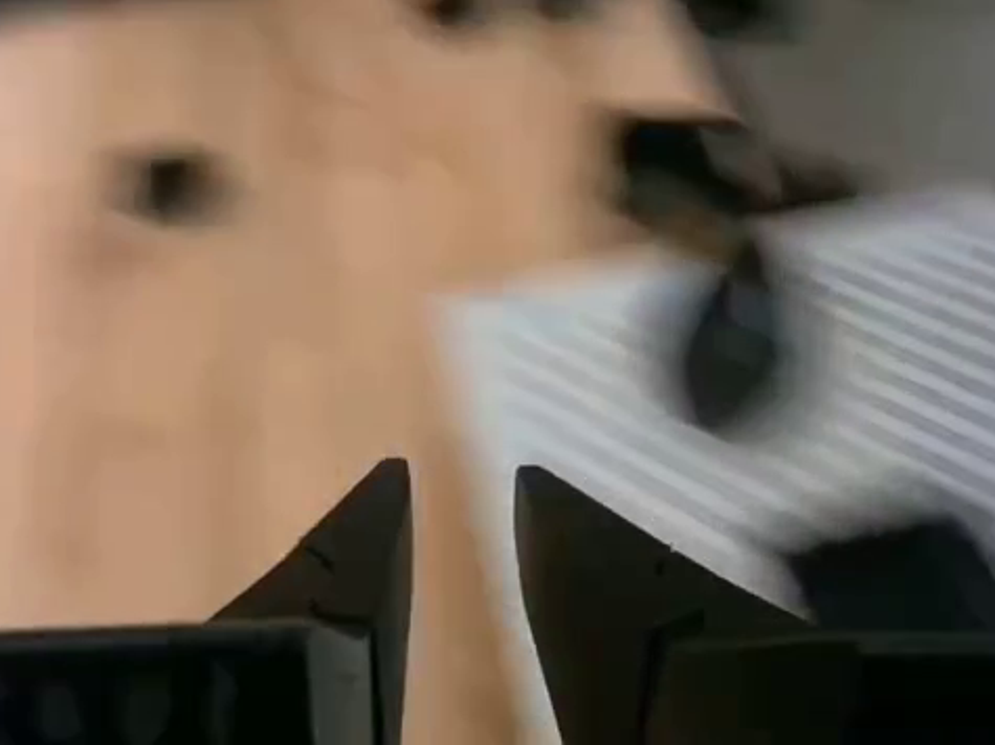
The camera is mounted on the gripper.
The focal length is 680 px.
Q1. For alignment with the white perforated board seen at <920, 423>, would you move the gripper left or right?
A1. right

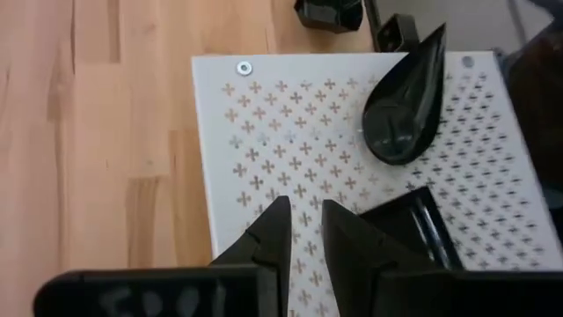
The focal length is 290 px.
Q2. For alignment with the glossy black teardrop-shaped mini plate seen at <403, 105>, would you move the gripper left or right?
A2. right

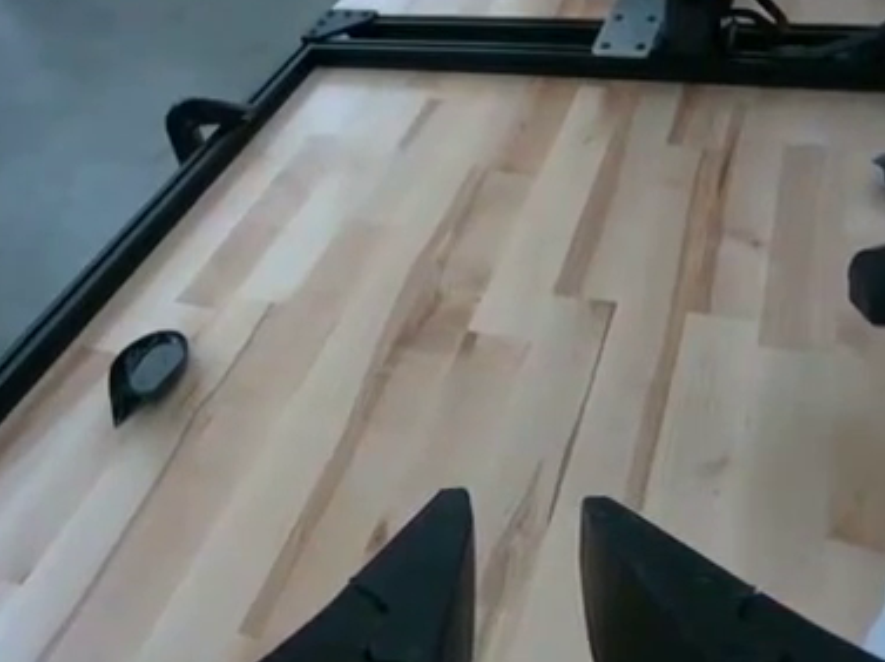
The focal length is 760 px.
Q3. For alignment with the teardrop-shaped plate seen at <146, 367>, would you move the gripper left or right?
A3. left

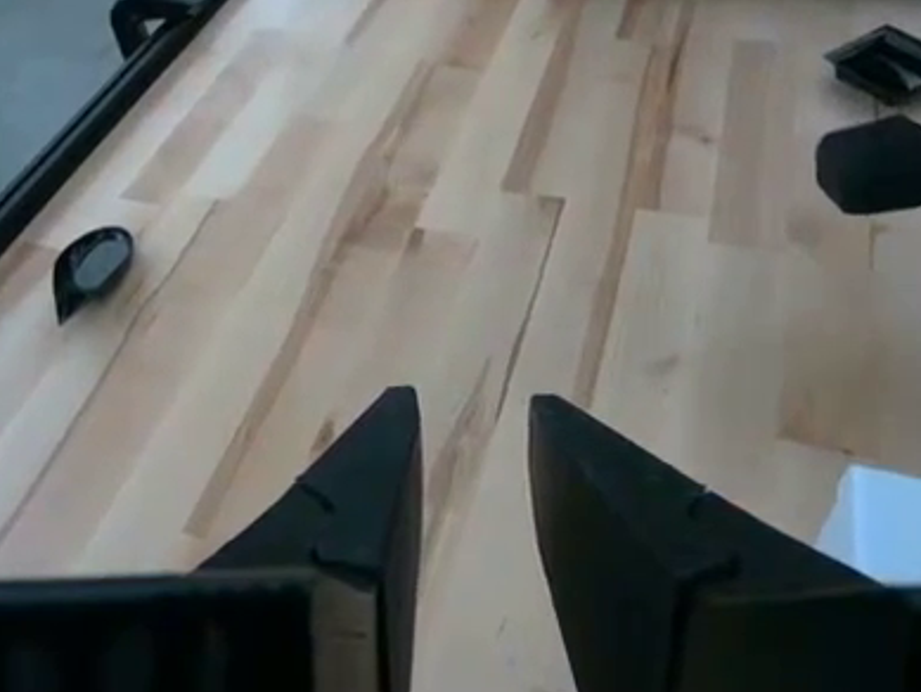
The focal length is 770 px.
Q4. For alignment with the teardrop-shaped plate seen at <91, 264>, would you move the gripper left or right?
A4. left

